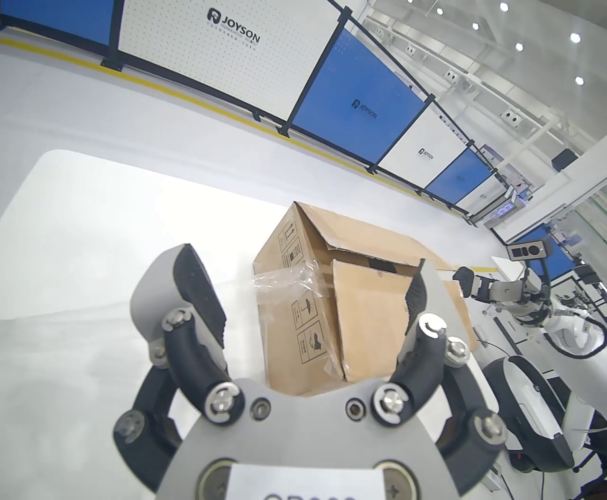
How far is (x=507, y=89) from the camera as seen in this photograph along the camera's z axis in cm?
474.9

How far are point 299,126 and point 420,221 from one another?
2.03 m

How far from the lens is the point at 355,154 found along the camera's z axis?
2870 mm

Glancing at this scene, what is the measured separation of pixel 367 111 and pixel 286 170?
1.25 meters

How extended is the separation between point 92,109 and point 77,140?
1.106 ft

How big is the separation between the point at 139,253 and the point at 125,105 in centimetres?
169.9

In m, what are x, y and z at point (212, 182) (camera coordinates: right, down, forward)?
(-0.600, -0.425, 1.398)

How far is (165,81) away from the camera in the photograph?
1.78 m

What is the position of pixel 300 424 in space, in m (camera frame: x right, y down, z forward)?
(-0.002, 0.043, 0.055)

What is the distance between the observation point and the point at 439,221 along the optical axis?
11.643 ft

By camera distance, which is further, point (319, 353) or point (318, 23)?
point (318, 23)

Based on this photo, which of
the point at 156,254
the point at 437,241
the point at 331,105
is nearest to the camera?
the point at 156,254

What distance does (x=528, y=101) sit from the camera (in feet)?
14.83

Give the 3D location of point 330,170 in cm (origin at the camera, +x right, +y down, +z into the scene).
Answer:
(23.6, -87.5, 246.8)

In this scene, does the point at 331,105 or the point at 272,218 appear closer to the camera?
the point at 272,218

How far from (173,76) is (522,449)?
361.3 cm

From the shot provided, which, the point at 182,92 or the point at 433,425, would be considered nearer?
the point at 433,425

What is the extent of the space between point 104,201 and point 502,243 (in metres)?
6.57

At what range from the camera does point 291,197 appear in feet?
5.81

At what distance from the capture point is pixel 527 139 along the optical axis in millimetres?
4565

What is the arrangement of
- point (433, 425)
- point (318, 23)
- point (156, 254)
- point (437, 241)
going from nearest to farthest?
point (156, 254) → point (433, 425) → point (318, 23) → point (437, 241)

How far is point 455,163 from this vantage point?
346.1 centimetres

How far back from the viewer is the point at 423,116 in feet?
8.76
